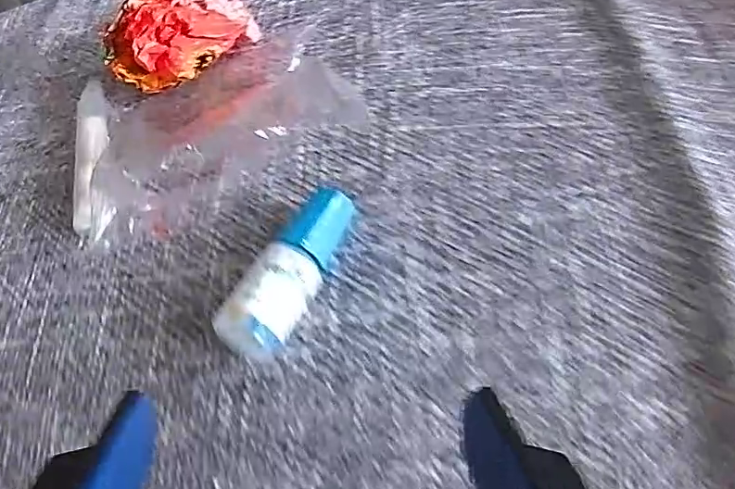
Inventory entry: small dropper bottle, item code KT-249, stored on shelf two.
**how far the object at x=85, y=163 from the small blue-capped bottle at x=282, y=275
Report lengths in centimeters. Leave out the unit.**
11.1

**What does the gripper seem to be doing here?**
It seems to be approaching a small bottle on the grey fabric, perhaps to pick it up.

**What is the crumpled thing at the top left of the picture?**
It looks like a crumpled reddish-orange piece of paper or fabric, a bit like a flower.

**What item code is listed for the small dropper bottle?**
The item code listed is KT-249.

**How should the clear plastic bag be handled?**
Pinch a fold gently; it's thin and slippery.

**Verify: width of the small blue-capped bottle at x=282, y=275 > 4 cm? (yes/no)**
No

**As seen in the photo, which lies farther from the camera: the object at x=629, y=224 or the object at x=85, y=163?**
object at x=85, y=163

